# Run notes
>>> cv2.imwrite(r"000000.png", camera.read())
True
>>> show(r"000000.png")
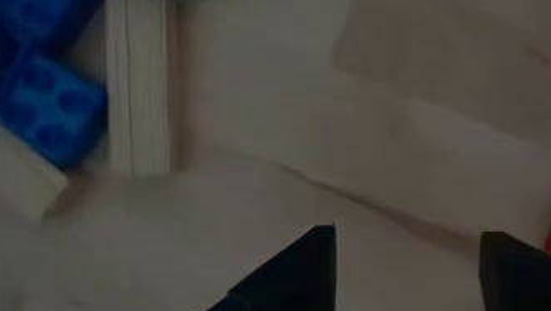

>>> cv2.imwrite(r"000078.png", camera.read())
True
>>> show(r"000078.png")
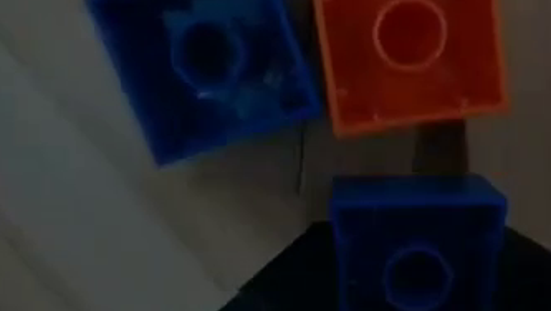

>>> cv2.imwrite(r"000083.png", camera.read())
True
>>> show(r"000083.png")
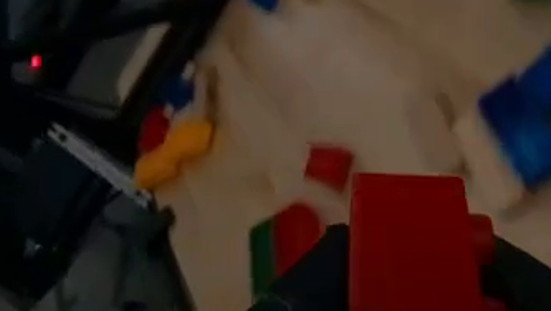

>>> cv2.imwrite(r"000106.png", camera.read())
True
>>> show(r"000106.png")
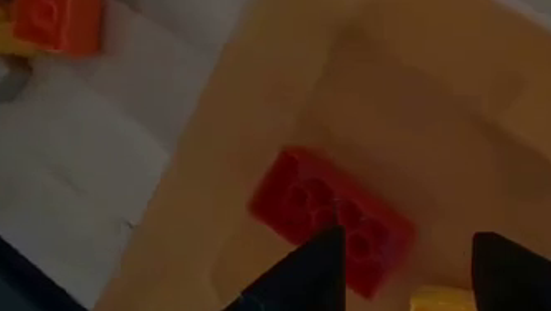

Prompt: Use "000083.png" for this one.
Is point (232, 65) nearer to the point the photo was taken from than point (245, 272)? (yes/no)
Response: no

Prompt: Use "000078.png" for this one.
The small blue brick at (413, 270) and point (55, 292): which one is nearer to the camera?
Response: the small blue brick at (413, 270)

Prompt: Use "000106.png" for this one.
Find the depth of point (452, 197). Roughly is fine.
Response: 219 mm

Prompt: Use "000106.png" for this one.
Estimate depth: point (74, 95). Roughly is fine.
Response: 298 mm

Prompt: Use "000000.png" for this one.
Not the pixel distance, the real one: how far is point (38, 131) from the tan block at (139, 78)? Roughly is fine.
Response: 43 mm

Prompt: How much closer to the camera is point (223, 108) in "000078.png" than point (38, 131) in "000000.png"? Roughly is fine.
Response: 114 mm

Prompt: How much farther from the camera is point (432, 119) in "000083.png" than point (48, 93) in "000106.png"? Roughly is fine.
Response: 63 mm

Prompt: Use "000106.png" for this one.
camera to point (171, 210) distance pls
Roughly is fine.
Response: 279 mm

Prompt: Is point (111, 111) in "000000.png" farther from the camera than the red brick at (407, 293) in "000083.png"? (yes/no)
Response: yes

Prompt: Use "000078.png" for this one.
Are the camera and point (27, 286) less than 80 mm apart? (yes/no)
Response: no

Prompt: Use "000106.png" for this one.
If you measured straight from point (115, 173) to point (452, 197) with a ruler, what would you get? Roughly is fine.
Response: 171 mm

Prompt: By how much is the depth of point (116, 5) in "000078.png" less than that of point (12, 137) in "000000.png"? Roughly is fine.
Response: 131 mm

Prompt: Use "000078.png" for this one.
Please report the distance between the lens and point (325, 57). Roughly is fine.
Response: 98 mm

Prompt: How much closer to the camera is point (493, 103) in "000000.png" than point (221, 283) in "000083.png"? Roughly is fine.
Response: 317 mm

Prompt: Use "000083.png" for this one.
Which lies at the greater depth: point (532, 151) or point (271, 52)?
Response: point (271, 52)

